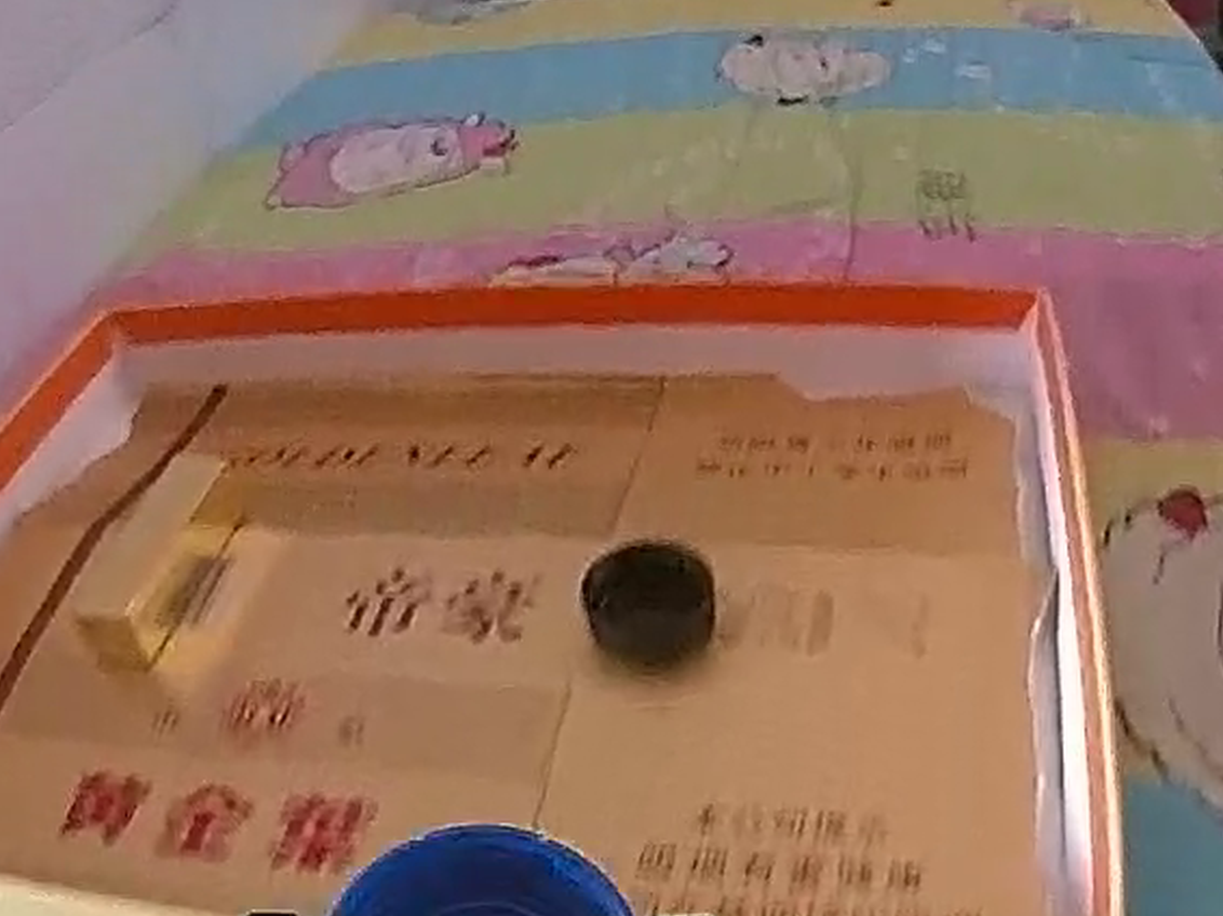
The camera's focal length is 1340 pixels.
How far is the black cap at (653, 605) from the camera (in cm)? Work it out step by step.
Actual span ≈ 3.0 cm
Opposite edges: (582, 605), (714, 605)
Span in the image = 714 - 582 = 132 px
Depth = focal length × actual span / span in the image = 1340 × 3.0 / 132 = 30.5 cm
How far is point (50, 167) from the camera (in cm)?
52.8
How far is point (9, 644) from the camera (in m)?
0.347
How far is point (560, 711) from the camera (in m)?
0.294
